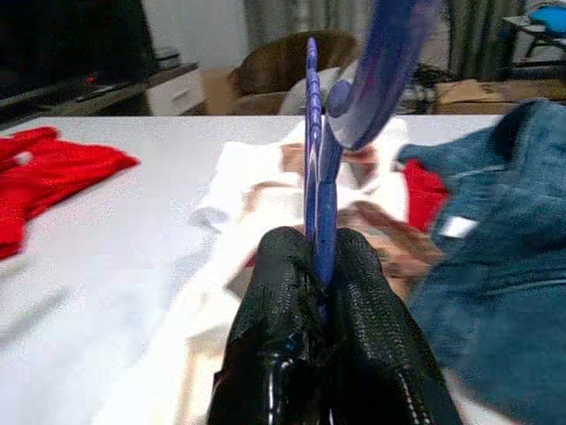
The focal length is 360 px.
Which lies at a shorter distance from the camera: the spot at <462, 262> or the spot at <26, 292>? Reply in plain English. Looking at the spot at <462, 262> and the spot at <26, 292>, what sits nearer the lens is the spot at <462, 262>.
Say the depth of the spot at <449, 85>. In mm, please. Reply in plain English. The picture puts the spot at <449, 85> at a depth of 1347 millimetres.
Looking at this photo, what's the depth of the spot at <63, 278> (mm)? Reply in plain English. The estimated depth of the spot at <63, 278> from the camera is 359 millimetres.
